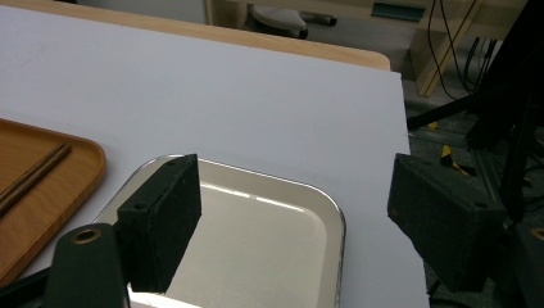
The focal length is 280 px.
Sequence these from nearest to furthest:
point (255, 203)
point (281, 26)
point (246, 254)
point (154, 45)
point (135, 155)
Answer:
point (246, 254) → point (255, 203) → point (135, 155) → point (154, 45) → point (281, 26)

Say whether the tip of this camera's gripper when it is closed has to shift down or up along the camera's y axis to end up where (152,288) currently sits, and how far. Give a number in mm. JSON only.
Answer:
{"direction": "down", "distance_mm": 25}

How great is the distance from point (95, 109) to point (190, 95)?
0.092 m

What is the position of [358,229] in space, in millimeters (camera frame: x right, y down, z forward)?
(62, 52, 194)

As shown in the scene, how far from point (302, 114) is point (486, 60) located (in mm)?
1521

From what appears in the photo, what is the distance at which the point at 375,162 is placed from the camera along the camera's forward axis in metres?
0.240

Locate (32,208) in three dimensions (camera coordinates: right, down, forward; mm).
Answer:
(-163, 37, 189)

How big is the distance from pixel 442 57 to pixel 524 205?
0.700 metres

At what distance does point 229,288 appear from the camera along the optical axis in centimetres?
16.2

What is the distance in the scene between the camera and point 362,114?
0.286 meters

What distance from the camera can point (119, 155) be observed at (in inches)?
9.10

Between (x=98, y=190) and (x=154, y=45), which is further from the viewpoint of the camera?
(x=154, y=45)

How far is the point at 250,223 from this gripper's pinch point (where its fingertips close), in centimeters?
9.3

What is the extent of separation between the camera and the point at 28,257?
16.1 cm

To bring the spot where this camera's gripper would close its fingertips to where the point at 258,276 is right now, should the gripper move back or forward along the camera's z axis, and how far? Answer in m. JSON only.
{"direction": "forward", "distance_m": 0.056}

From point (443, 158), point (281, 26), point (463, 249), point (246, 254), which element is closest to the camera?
point (463, 249)

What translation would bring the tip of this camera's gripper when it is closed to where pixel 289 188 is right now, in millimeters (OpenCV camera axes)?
(4, 16, 87)

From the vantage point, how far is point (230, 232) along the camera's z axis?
18.7cm

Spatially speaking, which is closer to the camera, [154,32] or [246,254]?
[246,254]

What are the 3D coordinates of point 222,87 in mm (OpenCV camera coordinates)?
(-53, -74, 309)

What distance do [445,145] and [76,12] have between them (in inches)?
51.04

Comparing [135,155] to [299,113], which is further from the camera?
[299,113]

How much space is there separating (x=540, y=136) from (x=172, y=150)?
4.997ft

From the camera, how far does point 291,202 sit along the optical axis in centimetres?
20.4

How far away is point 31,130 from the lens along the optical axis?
0.232 metres

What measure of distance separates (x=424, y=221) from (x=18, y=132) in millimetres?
304

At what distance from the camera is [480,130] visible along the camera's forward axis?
1112 mm
